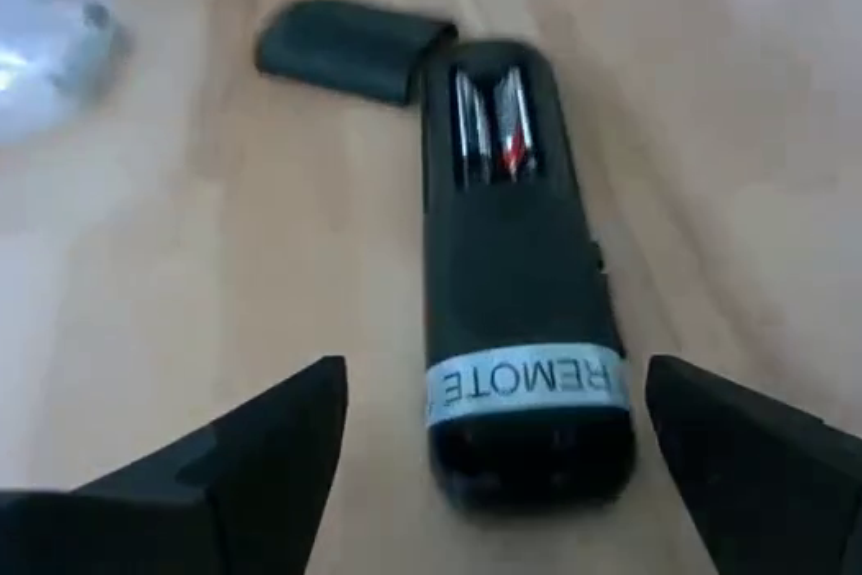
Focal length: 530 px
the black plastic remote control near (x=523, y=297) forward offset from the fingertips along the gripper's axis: 0.6 centimetres
